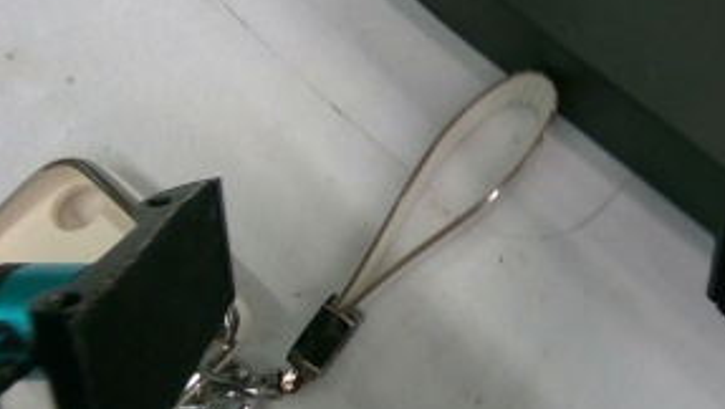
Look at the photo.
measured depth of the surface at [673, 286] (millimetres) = 132
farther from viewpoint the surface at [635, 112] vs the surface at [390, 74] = surface at [390, 74]
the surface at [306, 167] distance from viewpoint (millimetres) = 148
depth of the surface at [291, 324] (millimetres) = 140
